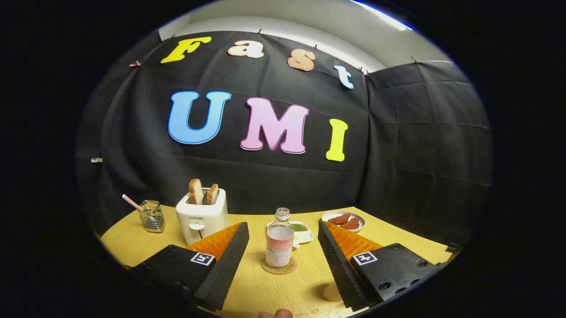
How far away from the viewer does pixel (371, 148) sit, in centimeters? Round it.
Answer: It's about 104 cm away.
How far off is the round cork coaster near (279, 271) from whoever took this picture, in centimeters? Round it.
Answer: The depth is 25 cm.
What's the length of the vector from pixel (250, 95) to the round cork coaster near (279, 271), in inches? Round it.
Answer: It comes to 31 in.
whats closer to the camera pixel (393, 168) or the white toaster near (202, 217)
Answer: The white toaster near (202, 217), by the look of it.
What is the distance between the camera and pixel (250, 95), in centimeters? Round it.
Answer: Estimated at 62 cm.
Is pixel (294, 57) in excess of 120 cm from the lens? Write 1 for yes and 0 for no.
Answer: 0
